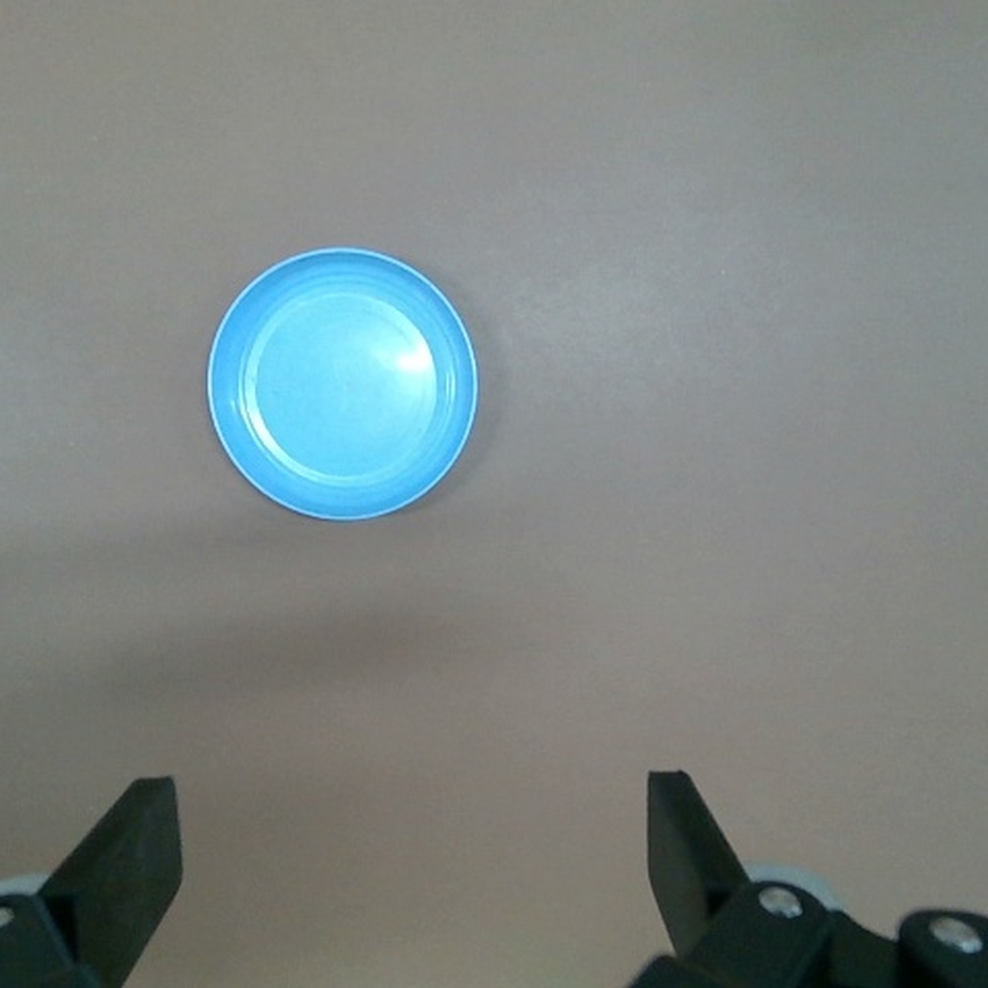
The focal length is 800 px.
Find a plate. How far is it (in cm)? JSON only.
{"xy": [344, 379], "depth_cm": 59.4}
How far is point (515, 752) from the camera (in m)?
0.63
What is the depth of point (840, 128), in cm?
58.2
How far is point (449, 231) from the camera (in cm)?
59.0
